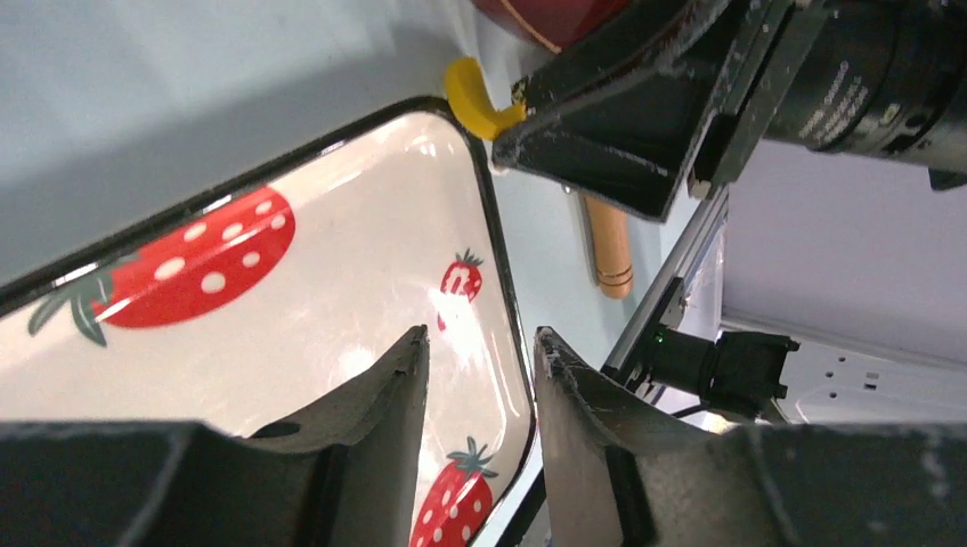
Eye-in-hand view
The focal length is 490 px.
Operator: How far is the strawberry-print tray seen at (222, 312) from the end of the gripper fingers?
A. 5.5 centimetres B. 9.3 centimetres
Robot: B.
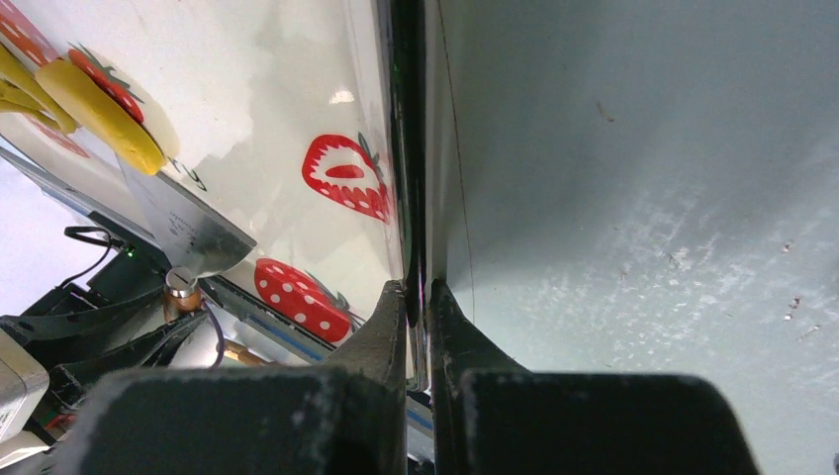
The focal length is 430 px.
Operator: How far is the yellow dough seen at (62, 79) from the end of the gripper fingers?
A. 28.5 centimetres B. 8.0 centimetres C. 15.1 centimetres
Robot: C.
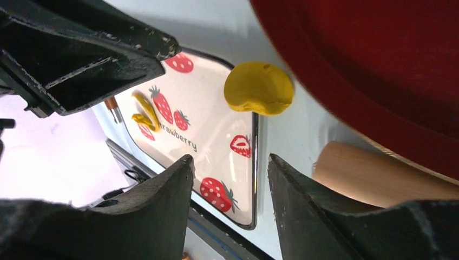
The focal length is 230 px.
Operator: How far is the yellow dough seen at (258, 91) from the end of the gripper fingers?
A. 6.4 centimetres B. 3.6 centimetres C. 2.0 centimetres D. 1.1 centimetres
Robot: A.
